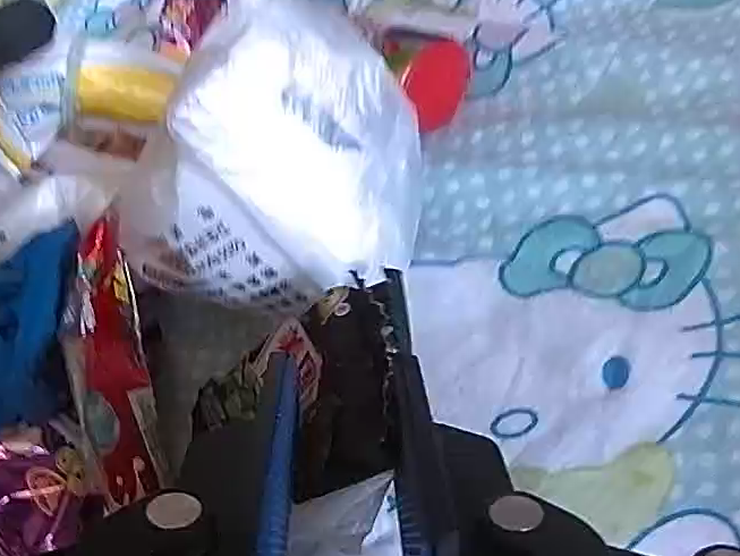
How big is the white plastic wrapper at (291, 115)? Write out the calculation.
Real span: about 6.7 cm
Edges: (246, 304), (318, 2)
Span in the image = sqrt((318 - 246)^2 + (304 - 2)^2) = 310 px
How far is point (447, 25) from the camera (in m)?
0.235
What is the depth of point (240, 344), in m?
0.182
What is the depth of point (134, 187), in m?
0.154
